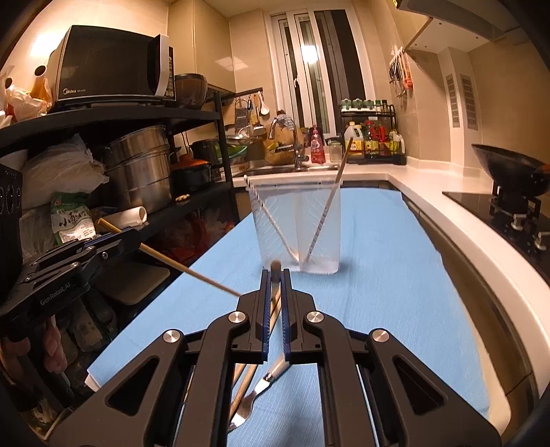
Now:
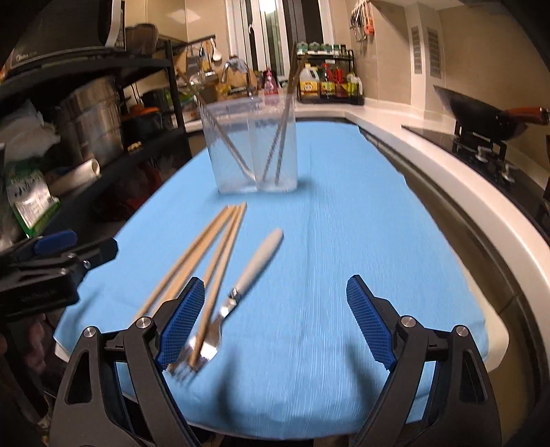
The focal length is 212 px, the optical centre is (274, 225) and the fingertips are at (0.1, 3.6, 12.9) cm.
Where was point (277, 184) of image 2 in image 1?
[320, 266]
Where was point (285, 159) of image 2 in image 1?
[328, 243]
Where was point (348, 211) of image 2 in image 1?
[383, 299]
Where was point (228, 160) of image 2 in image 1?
[273, 233]
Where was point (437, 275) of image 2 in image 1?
[455, 364]
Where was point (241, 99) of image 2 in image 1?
[287, 173]
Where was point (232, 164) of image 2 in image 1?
[276, 239]
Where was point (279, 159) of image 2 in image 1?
[323, 243]
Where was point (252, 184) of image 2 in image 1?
[296, 263]
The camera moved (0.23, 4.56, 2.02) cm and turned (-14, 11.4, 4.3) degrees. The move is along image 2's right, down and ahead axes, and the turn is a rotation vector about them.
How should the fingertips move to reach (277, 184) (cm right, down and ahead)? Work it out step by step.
Match in image 1: (320, 266)
Lens distortion: too large to triangulate
Depth: about 34.2 cm
Right of the camera = (x - centre x) * depth / focal length = (277 - 274) * 34.2 / 212 = 0.5 cm
Down from the camera = (y - centre y) * depth / focal length = (184 - 225) * 34.2 / 212 = -6.6 cm
Offset = (right, down, depth) - fingertips = (0.5, -6.6, 34.2) - (0.1, 3.6, 12.9) = (0.4, -10.2, 21.3) cm
Between the fingers? no
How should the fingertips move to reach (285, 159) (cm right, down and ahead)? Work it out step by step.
Match in image 1: (328, 243)
Lens distortion: too large to triangulate
Depth: about 31.9 cm
Right of the camera: about 1.6 cm
Down from the camera: about -10.4 cm
Offset = (right, down, depth) - fingertips = (1.6, -10.4, 31.9) - (0.1, 3.6, 12.9) = (1.5, -14.0, 19.0) cm
Between the fingers? no
